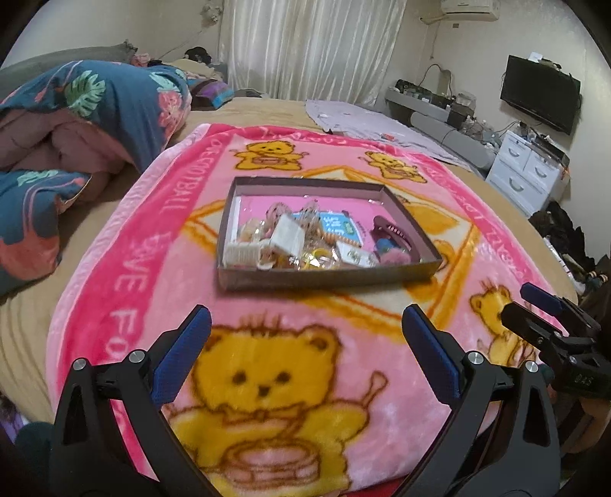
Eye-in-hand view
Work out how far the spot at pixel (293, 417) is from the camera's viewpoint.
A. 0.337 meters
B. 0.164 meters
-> B
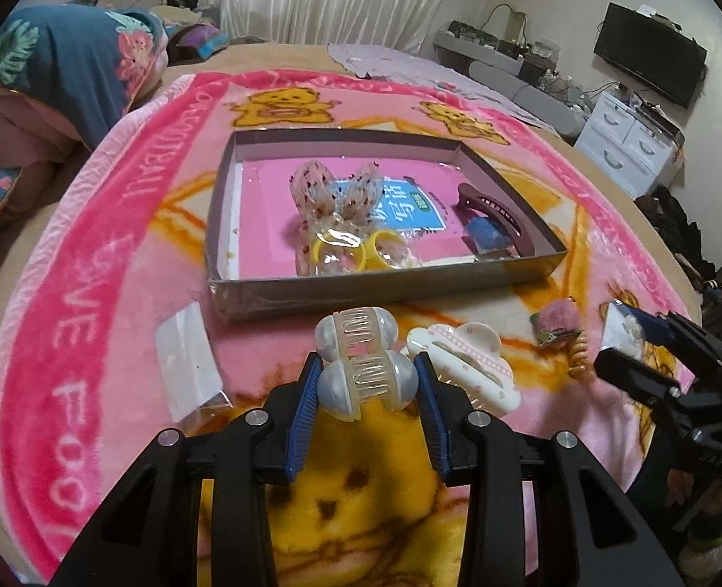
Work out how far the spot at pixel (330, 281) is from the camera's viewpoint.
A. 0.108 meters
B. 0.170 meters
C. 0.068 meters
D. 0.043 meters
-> B
